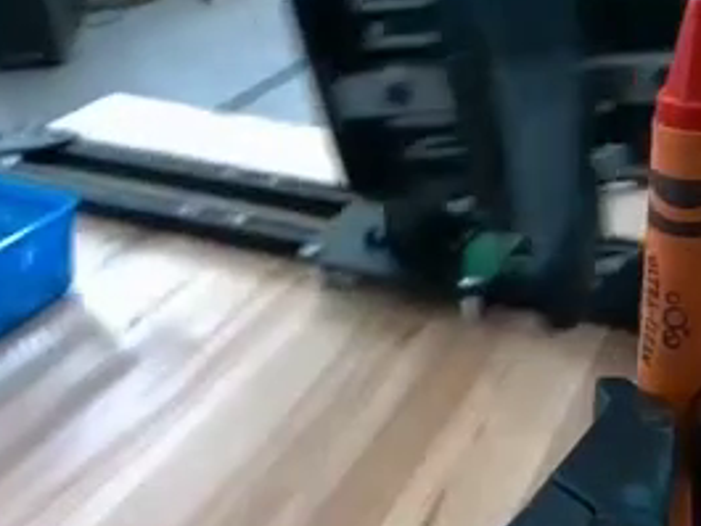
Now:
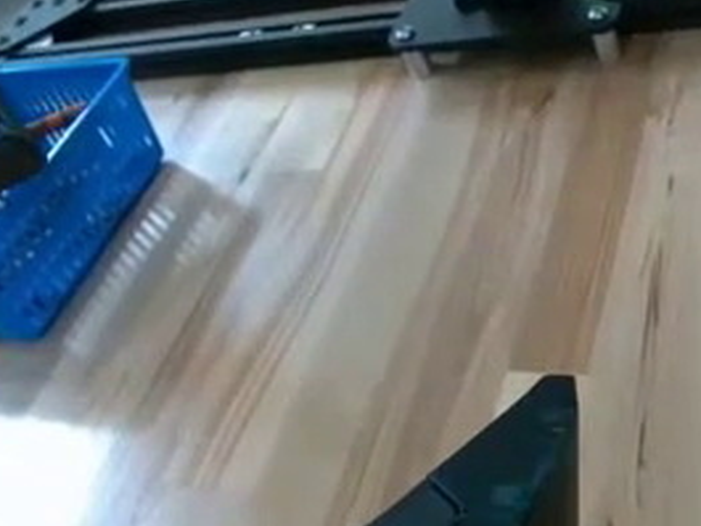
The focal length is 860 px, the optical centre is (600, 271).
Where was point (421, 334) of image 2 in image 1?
[228, 499]
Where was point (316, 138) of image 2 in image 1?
[210, 310]
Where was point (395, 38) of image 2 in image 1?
[306, 251]
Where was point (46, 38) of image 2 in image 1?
[14, 156]
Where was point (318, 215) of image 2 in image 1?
[183, 375]
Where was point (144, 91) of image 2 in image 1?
[81, 225]
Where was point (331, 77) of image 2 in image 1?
[244, 264]
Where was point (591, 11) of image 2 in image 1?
[466, 278]
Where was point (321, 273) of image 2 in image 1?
[164, 425]
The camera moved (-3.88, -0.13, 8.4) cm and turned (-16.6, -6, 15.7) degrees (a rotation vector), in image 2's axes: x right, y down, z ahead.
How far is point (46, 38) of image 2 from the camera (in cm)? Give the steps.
In image 1: (14, 156)
Lens distortion: too large to triangulate
Estimated depth ≈ 56.5 cm
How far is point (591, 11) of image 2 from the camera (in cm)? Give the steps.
In image 1: (466, 278)
Lens distortion: small
Corrected for the turn = (466, 278) rotated by (16.6, 6, -15.7) degrees = (526, 52)
Parallax in x = 526 − 591 = -65 px
Pixels from centre = 526 − 600 = -74 px
Depth = (focal length × move right − pixels from centre × move ahead) ÷ parallax = (860 × (-3.88) − (-74) × 8.4) ÷ (-65) = (-3336.8 − (-621.6)) ÷ (-65) = -2715.2 ÷ (-65) = 41.8 cm
